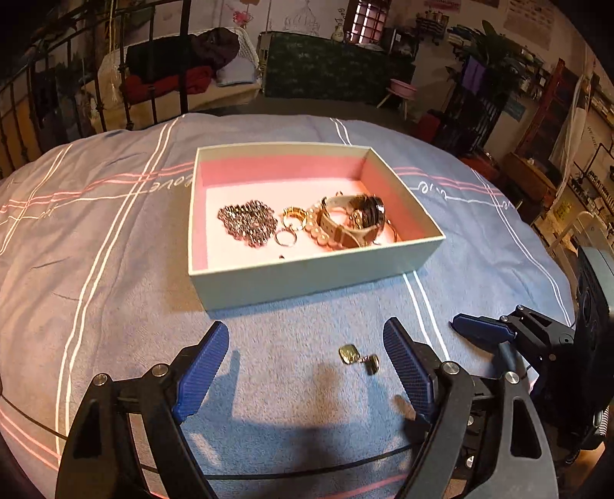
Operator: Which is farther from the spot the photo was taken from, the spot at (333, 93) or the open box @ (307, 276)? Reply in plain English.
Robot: Comparing the spot at (333, 93) with the open box @ (307, 276), the object at greater depth is the spot at (333, 93).
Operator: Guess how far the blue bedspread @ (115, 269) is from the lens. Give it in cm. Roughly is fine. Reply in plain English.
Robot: From the look of it, the blue bedspread @ (115, 269) is 17 cm from the camera.
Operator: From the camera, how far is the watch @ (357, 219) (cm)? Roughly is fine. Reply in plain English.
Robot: The camera is separated from the watch @ (357, 219) by 23 cm.
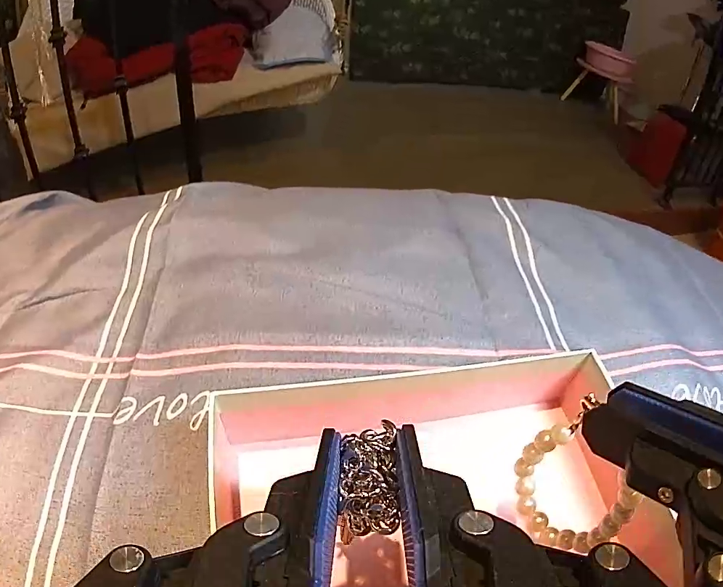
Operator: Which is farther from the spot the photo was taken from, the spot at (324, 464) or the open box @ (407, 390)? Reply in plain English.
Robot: Comparing the spot at (324, 464) with the open box @ (407, 390), the object at greater depth is the open box @ (407, 390).
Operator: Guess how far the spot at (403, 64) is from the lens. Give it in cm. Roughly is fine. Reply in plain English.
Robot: From the look of it, the spot at (403, 64) is 218 cm from the camera.
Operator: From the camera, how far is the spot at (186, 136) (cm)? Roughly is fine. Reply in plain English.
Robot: The camera is separated from the spot at (186, 136) by 81 cm.
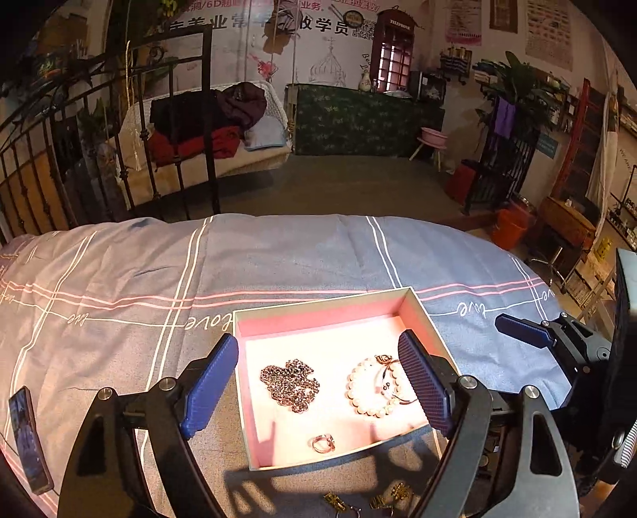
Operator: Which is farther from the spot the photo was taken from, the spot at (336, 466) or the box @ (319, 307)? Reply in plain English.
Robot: Comparing the spot at (336, 466) with the box @ (319, 307), the object at greater depth is the box @ (319, 307).
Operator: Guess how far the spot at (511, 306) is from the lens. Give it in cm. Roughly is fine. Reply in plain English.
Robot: From the look of it, the spot at (511, 306) is 32 cm from the camera.
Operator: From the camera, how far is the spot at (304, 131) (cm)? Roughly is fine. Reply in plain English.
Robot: The camera is separated from the spot at (304, 131) by 209 cm.
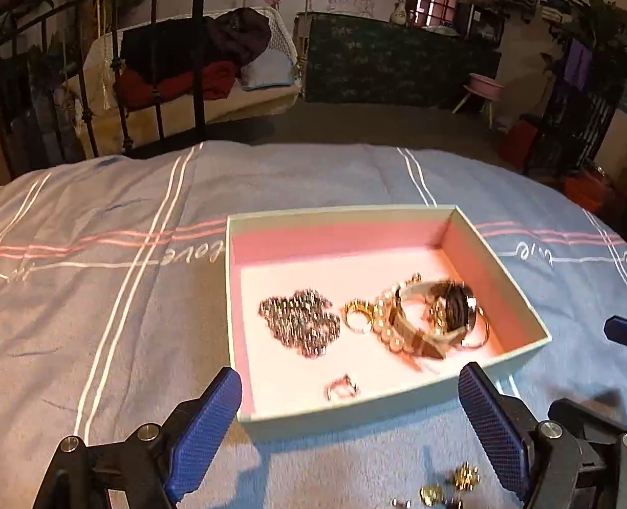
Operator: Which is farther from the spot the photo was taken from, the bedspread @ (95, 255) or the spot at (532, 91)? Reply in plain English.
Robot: Comparing the bedspread @ (95, 255) with the spot at (532, 91), the object at greater depth is the spot at (532, 91).
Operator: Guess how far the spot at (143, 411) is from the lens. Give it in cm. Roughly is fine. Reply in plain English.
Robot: From the look of it, the spot at (143, 411) is 17 cm from the camera.
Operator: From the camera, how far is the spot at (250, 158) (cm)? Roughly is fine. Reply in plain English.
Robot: The camera is separated from the spot at (250, 158) by 41 cm.
